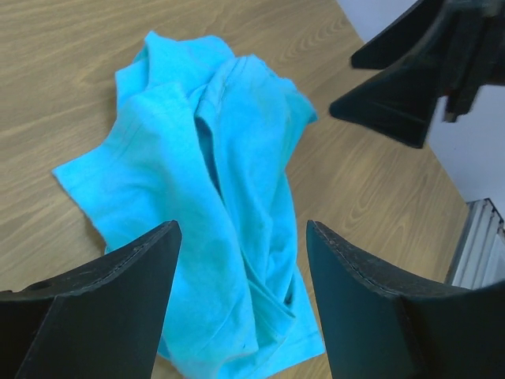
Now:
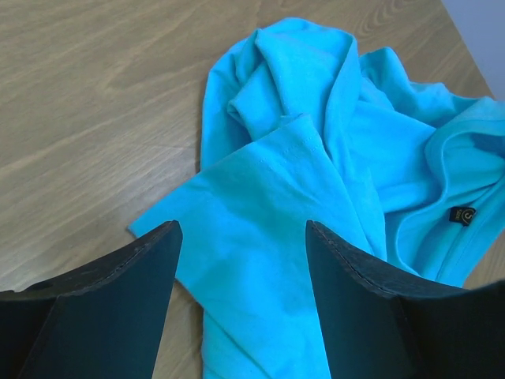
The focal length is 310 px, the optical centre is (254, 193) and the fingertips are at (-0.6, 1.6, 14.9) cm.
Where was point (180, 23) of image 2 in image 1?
[140, 39]
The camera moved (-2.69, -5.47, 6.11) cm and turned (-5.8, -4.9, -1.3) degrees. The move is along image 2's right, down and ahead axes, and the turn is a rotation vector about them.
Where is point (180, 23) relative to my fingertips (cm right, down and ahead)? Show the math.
In image 1: (140, 39)
Lens distortion: small
With the camera's turn undone = (140, 39) rotated by (5.8, 4.9, 1.3) degrees = (168, 0)
Disparity in y = 0 - 23 = -23 px
Pixels from centre = 0 - 193 = -193 px
Depth = (focal length × move down - pixels from centre × move ahead) / disparity = (310 × (-5.47) - (-193) × 6.11) / (-23) = (-1695.7 - (-1179.23)) / (-23) = -516.47 / (-23) = 22.5 cm
Right of the camera ≈ -5.5 cm
Down from the camera ≈ -12.5 cm
From the fingertips = (right, down, depth) - fingertips = (-5.5, -12.5, 22.5) - (-0.6, 1.6, 14.9) = (-4.9, -14.1, 7.6) cm
Would the fingertips close on that exact spot? no
